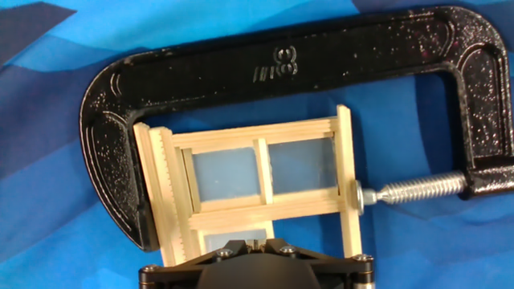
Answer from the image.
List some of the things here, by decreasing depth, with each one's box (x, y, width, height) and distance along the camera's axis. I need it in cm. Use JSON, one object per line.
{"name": "miniature wooden window frame", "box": [133, 105, 228, 161], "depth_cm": 27.0}
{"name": "black metal C-clamp", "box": [80, 6, 434, 244], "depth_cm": 24.3}

